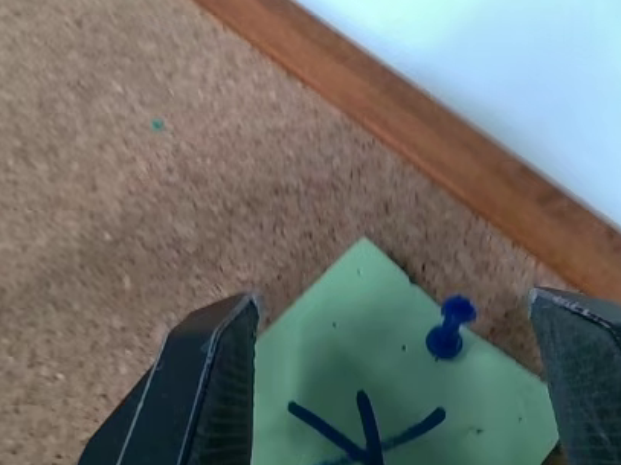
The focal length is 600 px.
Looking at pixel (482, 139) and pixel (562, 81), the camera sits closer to pixel (482, 139).
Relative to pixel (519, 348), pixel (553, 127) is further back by 49 millimetres.
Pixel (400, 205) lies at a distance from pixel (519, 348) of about 40 millimetres.
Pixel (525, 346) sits 116 millimetres from the camera.
